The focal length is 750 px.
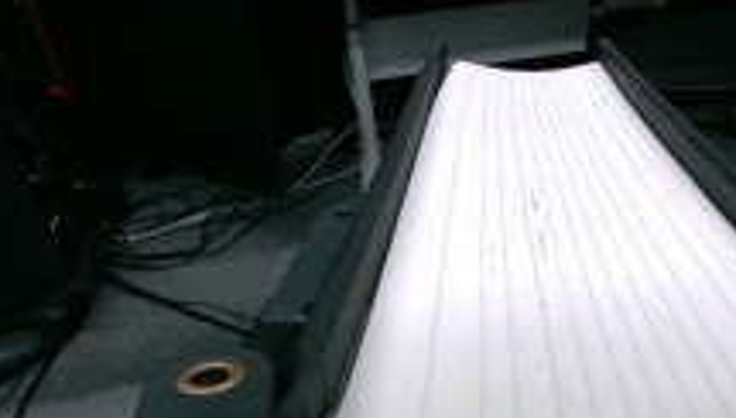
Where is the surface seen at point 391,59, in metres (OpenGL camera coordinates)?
(0.066, 0.359, -1.856)

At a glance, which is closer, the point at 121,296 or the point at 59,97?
the point at 121,296

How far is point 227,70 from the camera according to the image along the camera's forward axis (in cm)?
157.5

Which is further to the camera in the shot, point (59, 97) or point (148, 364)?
point (59, 97)

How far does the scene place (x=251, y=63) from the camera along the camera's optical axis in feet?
4.993

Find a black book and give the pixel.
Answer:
[590,323]

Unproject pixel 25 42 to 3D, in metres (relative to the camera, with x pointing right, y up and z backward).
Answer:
(-0.708, 0.344, -1.737)

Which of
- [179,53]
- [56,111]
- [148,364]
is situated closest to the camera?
[148,364]

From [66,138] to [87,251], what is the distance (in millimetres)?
297

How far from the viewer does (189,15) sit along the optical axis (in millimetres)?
1552

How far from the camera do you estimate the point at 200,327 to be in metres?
1.504

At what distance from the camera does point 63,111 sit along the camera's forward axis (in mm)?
1812

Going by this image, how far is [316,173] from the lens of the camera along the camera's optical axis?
6.455 ft

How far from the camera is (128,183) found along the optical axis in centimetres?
199.1

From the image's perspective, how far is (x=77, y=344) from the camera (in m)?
1.510

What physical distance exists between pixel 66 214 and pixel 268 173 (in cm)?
40.2

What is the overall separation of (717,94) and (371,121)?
0.872 metres

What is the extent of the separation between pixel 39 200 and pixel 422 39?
0.910 meters
